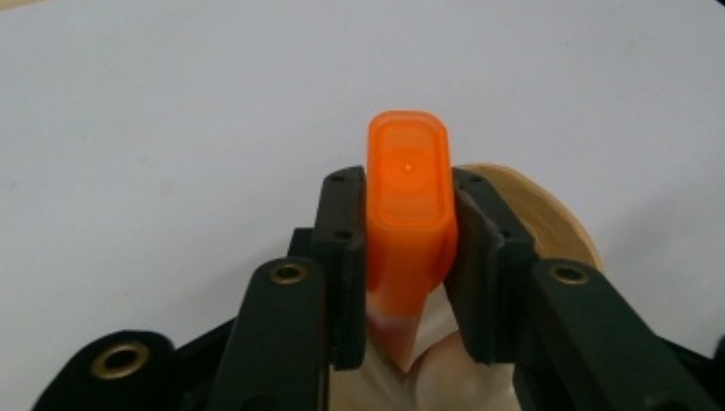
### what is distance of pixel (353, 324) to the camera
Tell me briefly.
3.2 inches, roughly.

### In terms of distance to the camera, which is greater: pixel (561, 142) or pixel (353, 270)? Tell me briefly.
Pixel (561, 142) is further.

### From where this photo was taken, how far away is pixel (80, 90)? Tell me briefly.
Close to 8.9 inches.

